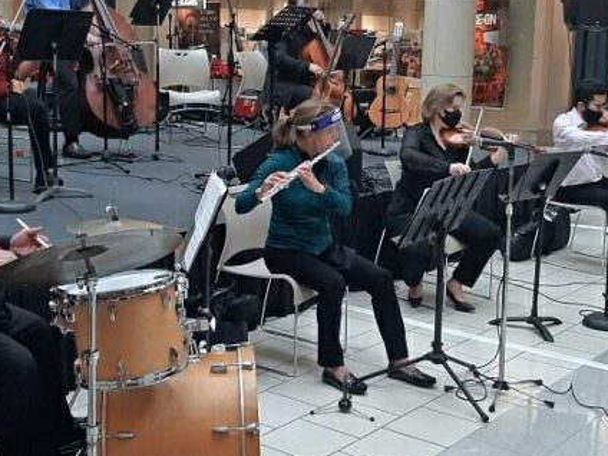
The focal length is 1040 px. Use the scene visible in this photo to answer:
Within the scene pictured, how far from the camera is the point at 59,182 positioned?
6.46 meters

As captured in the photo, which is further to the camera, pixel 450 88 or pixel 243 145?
pixel 243 145

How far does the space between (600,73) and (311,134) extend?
8998 millimetres

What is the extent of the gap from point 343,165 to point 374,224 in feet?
6.64

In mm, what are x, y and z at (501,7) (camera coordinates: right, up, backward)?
(2478, 2766, -13280)

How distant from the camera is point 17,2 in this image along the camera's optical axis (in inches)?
690

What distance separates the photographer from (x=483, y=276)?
7.29m

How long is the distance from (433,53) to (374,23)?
16.0ft

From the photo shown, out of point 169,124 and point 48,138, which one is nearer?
point 48,138

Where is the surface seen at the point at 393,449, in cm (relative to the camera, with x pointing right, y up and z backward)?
(36, -90, -422)

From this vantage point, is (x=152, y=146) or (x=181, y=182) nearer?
(x=181, y=182)

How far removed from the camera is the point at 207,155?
8.41m

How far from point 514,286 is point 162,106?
374cm

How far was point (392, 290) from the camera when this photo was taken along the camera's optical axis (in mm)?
4976

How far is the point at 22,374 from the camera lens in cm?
328

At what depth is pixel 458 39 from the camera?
373 inches

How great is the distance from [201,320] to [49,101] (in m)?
4.09

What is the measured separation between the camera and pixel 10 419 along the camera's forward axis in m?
3.29

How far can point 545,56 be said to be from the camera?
13.0 metres

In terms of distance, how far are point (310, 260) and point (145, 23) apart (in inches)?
189

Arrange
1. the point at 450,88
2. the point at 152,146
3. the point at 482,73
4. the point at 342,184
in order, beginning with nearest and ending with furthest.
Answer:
the point at 342,184 → the point at 450,88 → the point at 152,146 → the point at 482,73

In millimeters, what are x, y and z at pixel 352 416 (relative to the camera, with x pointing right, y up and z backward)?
(211, -830, -4571)

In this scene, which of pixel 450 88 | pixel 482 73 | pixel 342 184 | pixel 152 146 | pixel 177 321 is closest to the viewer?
pixel 177 321
